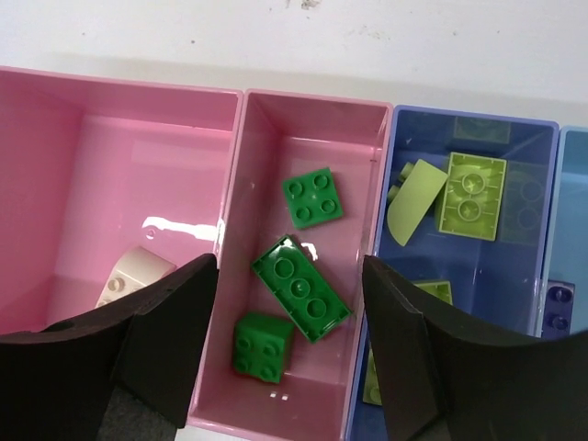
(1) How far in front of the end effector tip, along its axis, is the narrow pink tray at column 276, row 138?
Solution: 4 inches.
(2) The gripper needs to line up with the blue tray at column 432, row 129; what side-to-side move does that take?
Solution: 3 inches right.
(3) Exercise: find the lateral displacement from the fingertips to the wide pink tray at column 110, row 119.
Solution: 5 inches left.
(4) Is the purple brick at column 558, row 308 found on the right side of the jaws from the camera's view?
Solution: Yep.
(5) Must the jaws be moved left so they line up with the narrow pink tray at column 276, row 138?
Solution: Yep.
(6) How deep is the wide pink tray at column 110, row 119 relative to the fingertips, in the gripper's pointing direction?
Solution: 6 inches.
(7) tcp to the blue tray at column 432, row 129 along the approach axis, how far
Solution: 3 inches.
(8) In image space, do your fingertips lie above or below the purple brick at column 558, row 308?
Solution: Above.
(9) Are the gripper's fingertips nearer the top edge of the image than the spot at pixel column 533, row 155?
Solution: Nope.
